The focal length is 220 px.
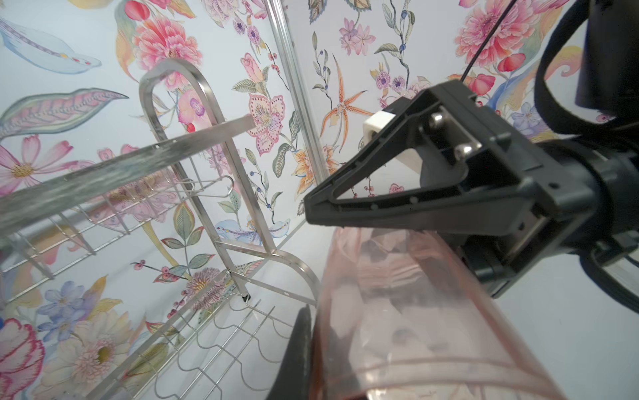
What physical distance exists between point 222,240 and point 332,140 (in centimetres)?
45.6

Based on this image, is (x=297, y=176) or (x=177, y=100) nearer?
(x=177, y=100)

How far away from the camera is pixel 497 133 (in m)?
0.085

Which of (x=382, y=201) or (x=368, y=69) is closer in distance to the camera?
(x=382, y=201)

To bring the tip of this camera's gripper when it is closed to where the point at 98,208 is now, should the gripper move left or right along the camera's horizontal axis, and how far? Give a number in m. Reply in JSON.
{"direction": "left", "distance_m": 0.370}

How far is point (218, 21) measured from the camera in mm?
526

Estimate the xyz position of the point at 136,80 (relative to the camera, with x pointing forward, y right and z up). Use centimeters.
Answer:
(41.5, -33.2, 19.7)

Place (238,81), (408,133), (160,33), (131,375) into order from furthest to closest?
(238,81) > (160,33) > (131,375) > (408,133)

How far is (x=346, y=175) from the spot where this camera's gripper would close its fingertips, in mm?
64

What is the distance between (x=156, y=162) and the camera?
0.473 feet

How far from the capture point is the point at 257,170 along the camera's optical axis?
0.631 metres

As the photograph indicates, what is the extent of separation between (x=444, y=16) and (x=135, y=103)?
619 mm

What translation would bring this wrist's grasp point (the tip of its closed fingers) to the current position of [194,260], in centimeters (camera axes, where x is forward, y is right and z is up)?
(41.1, -27.4, -8.9)

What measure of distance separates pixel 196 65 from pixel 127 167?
1.530 ft

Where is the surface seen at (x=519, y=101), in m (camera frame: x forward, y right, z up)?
(0.442, 0.401, 0.171)

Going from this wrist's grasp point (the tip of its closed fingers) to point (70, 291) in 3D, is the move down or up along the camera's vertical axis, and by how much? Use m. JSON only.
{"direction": "down", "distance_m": 0.093}

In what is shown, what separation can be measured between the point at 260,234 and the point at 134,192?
0.938 feet

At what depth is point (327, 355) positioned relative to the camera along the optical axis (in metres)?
0.061

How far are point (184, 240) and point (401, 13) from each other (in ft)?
2.164

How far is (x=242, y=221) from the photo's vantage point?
60.4 centimetres

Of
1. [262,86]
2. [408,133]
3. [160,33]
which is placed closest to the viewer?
[408,133]

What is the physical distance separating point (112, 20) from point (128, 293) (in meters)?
0.450

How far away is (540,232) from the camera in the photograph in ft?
0.304

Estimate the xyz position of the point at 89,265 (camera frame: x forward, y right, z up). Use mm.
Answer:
(373, -377, -111)

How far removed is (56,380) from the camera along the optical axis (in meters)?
0.341

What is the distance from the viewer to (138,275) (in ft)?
1.392

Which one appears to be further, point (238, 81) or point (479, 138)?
point (238, 81)
